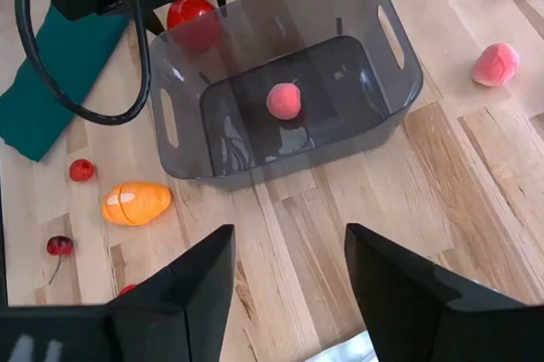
### Hey, quick question: would the small orange ridged toy fruit seen at (137,201) be narrow enough for the gripper if the fingers open to 0.028 m? True or false?
false

### Please state how far the red cherry seen at (81,170) has to travel left/right, up/down and forward/back, in directions relative to the camera, to get to the small orange ridged toy fruit seen at (137,201).
right: 0.078 m; down: 0.031 m; back: 0.042 m

